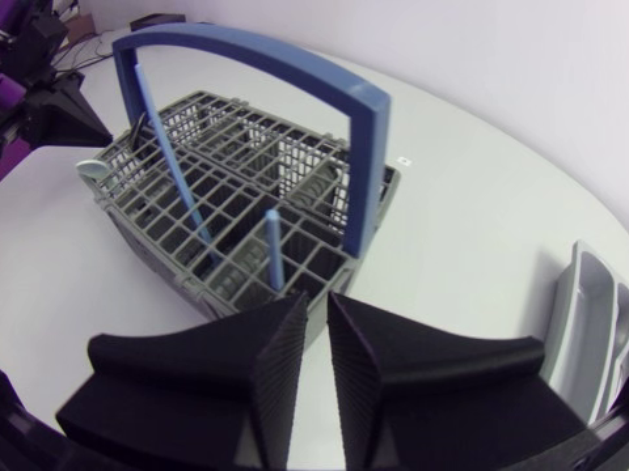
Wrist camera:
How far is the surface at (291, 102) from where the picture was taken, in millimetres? around 467 mm
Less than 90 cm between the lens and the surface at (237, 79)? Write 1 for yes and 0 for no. 1
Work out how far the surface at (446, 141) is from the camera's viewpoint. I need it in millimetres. around 437 mm
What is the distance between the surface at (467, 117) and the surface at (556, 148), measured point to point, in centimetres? around 21.1 cm
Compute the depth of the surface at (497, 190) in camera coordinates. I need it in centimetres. around 38.2 cm
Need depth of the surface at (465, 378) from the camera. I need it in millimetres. around 37 mm
